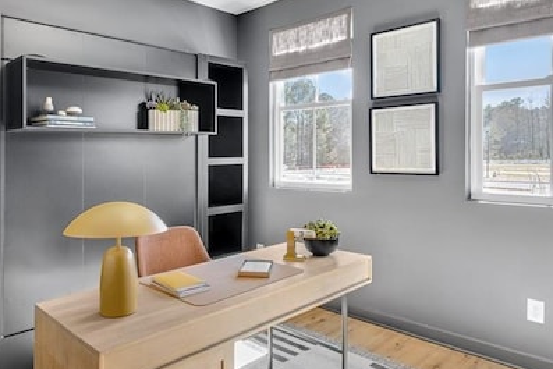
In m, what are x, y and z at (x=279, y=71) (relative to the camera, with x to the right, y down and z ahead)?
(0.02, -1.08, 4.11)

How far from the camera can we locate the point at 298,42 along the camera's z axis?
12.9ft

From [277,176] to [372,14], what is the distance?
1704 millimetres

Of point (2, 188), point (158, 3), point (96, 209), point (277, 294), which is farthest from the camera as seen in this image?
point (158, 3)

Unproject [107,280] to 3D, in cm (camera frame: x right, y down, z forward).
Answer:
(-59, 33, 152)

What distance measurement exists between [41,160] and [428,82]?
2726 mm

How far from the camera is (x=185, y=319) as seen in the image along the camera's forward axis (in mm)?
1536

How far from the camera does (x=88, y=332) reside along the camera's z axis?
4.58 feet

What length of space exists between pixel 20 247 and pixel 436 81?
2999mm

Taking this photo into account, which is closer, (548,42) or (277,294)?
(277,294)

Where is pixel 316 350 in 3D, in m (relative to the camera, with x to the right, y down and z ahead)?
(0.26, 1.12, 3.06)

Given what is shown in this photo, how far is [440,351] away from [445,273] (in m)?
0.52

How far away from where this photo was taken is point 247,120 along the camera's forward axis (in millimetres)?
4346

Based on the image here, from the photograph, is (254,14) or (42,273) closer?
(42,273)

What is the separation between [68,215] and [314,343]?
194 cm

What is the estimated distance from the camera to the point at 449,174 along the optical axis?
311 centimetres

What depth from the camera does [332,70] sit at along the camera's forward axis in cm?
371

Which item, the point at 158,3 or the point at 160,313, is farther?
the point at 158,3

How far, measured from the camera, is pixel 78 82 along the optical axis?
122 inches

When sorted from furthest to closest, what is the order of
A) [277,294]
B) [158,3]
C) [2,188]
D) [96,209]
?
1. [158,3]
2. [2,188]
3. [277,294]
4. [96,209]

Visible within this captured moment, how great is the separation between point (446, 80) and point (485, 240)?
1.11m

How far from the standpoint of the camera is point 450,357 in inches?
119

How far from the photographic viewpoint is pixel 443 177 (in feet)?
10.3
